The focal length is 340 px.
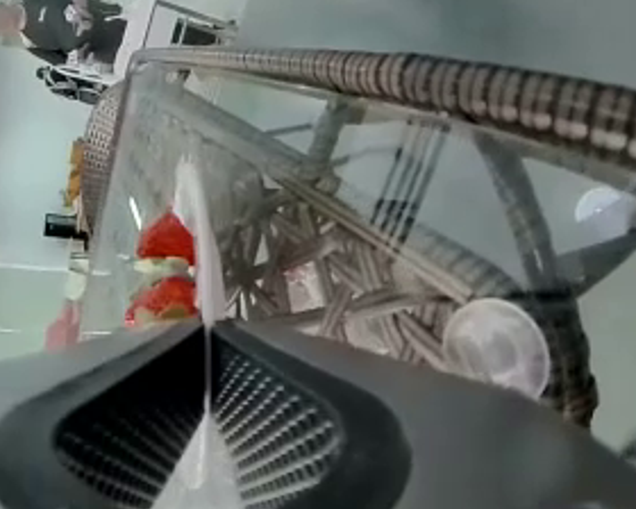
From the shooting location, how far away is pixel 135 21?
1159 mm

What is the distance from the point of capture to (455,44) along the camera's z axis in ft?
2.22

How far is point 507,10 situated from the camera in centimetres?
57.9

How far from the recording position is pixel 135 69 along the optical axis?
38.7cm

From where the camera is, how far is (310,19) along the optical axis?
1012 millimetres

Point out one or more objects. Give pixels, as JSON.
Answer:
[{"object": "strawberries", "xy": [160, 251]}]

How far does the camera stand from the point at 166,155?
0.31 m

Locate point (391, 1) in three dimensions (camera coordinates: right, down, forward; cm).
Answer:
(23.9, -64.4, 77.1)

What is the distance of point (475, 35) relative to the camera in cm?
63.9

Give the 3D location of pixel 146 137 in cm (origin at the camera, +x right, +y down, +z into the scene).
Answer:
(-20.0, -13.2, 35.3)

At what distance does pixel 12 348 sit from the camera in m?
3.15
